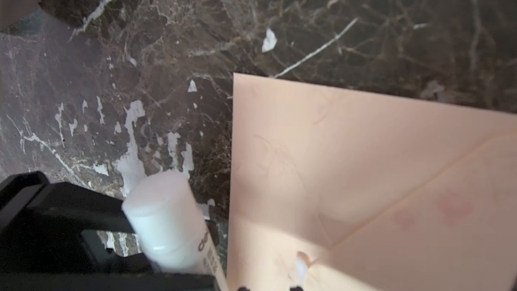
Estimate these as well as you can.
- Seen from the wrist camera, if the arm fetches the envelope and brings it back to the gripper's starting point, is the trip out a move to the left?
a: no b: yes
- a
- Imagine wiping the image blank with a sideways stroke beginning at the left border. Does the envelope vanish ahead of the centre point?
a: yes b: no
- b
